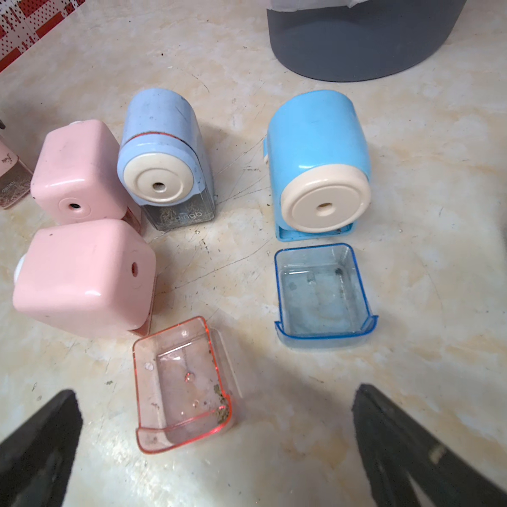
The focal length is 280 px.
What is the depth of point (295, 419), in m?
0.173
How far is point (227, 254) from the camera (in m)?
0.235
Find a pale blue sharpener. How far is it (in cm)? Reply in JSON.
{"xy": [164, 167], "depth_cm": 18.5}
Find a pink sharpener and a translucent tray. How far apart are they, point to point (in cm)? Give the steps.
Pink sharpener: at (88, 266), depth ≈ 15.8 cm
Translucent tray: at (183, 398), depth ≈ 19.2 cm
Gap in the image plane ≈ 9.8 cm
Depth gap = 19.2 - 15.8 = 3.4 cm
Total distance = sqrt(gap in the image plane^2 + depth gap^2) = sqrt(9.8^2 + 3.4^2) = 10.4 cm
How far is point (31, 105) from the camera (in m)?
0.418
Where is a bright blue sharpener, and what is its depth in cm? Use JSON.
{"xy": [316, 148], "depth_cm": 15.8}
